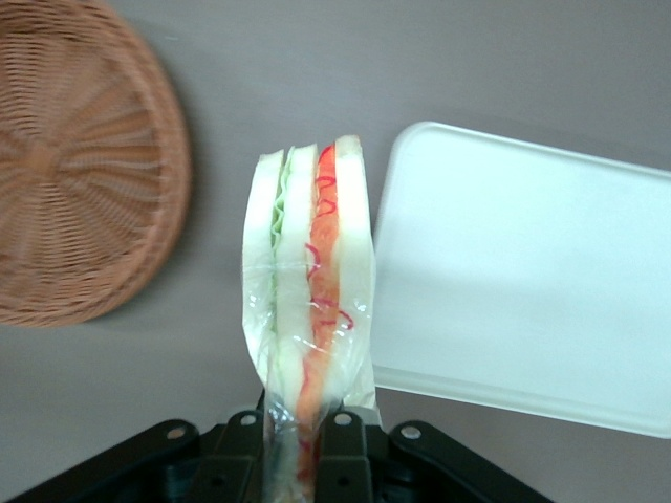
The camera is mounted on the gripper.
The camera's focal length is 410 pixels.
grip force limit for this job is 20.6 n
Give the depth of the wrapped sandwich at <309, 283> relative to the camera.
Answer:
5.2 inches.
Compute the depth of the reddish-brown wicker basket at <72, 167> in camera coordinates.
Answer:
14.6 inches.
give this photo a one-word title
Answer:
lunchtime
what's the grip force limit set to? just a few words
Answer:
it's 20.6 n
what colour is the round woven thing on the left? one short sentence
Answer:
it's a reddish brown.
Taking depth into account, what's the distance between the reddish-brown wicker basket at <72, 167> and the wrapped sandwich at <309, 283>?
Answer:
13.7 inches.
what is distance between the cream tray at <523, 278> and the spot at pixel <613, 380>
Answer:
6.0 inches.
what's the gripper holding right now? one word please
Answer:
sandwich
